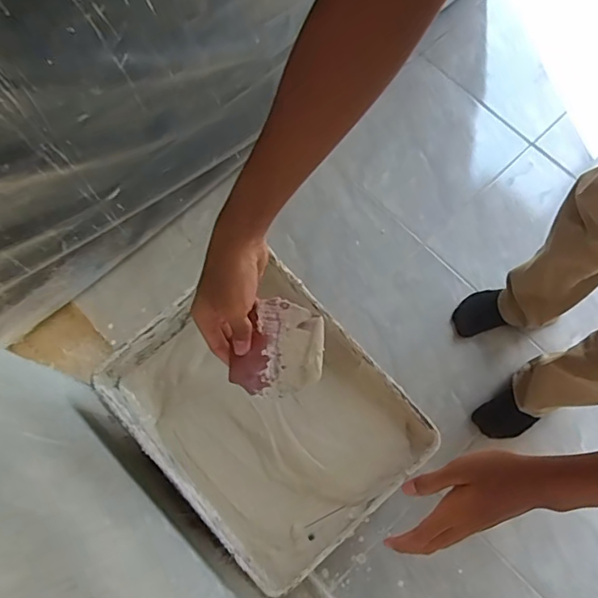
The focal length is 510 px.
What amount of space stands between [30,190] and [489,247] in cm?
92.5

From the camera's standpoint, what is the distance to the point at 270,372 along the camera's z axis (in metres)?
0.494

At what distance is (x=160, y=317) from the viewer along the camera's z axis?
654 mm

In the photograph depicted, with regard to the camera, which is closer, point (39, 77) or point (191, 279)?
point (39, 77)

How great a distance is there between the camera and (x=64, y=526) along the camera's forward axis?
0.401 m

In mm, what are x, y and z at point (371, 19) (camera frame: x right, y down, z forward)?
(54, -199, 387)

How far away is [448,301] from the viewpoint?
1152 millimetres

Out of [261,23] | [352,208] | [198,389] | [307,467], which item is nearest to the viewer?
[307,467]

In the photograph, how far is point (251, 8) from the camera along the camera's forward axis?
0.890 m

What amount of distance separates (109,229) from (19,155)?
31.8 cm

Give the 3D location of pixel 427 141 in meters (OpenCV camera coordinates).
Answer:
(0.323, -0.384, 1.274)

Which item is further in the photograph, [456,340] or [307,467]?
[456,340]

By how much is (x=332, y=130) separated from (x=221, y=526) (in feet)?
1.484

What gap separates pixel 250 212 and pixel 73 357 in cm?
94.7

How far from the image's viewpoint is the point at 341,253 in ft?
3.997

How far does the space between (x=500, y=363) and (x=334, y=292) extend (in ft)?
1.345

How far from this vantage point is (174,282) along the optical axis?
4.202ft

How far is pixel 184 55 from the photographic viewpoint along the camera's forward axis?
87.0 centimetres

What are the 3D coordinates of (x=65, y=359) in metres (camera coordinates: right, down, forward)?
(-0.534, 0.146, 1.232)

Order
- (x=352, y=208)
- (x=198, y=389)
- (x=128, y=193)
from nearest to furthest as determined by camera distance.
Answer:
(x=198, y=389), (x=128, y=193), (x=352, y=208)

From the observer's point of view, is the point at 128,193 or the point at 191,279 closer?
the point at 128,193

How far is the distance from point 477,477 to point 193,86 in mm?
822

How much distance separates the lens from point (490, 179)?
4.092ft
